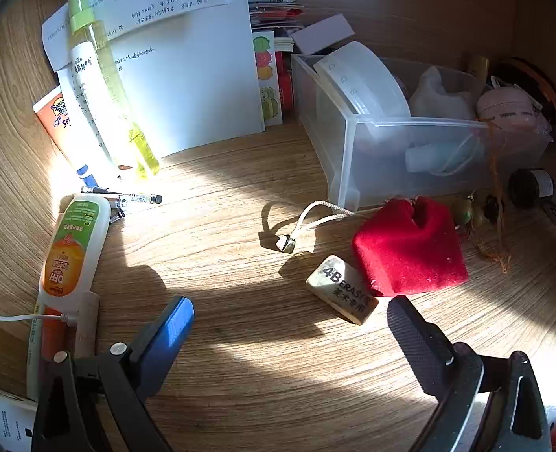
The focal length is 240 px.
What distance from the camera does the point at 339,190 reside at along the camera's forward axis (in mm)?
146

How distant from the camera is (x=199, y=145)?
0.814 ft

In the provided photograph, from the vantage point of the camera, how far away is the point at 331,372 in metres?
0.105

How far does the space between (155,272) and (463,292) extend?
21.0 cm

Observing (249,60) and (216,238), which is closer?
(216,238)

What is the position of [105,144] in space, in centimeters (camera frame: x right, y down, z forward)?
(-17.8, -8.4, 19.1)

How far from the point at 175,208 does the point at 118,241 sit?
6.1 cm

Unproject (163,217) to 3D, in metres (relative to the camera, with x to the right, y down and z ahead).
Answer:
(-0.095, -0.008, 0.185)

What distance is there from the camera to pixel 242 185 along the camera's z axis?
0.649 feet

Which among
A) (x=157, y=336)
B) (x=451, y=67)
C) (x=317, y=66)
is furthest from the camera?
(x=451, y=67)

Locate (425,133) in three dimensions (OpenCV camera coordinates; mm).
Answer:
(85, -54, 114)

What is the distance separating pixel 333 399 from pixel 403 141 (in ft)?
0.474

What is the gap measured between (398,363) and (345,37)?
317 mm

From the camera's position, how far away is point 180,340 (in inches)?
3.51

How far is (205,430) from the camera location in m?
0.089

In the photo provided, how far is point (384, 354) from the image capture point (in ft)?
0.349

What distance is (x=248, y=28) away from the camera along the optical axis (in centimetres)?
15.9

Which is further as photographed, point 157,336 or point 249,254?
point 249,254

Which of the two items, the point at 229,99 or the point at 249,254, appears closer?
the point at 249,254

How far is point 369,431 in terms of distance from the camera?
0.081 meters

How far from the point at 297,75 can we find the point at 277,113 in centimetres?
5.1

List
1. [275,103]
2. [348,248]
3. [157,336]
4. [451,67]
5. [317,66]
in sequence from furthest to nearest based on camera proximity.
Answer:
1. [451,67]
2. [275,103]
3. [348,248]
4. [317,66]
5. [157,336]

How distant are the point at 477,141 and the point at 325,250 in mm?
136
